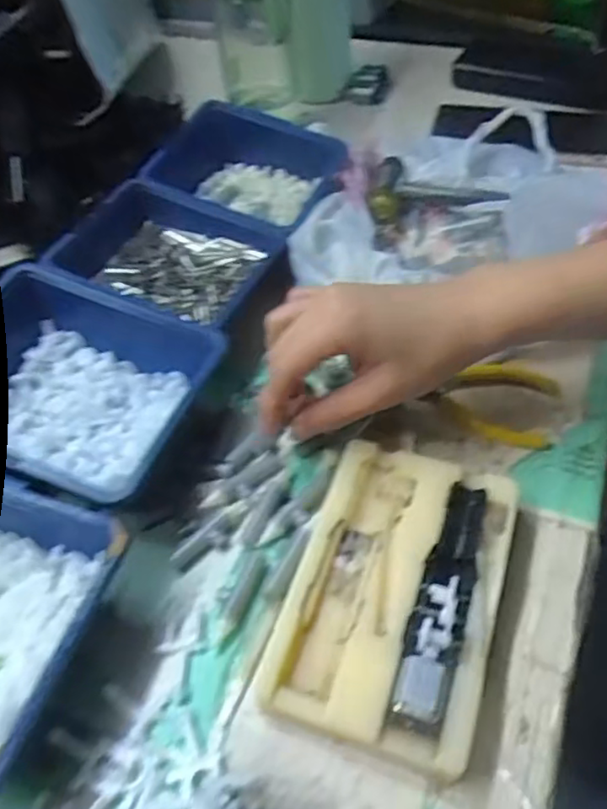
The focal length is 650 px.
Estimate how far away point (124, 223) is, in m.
0.41
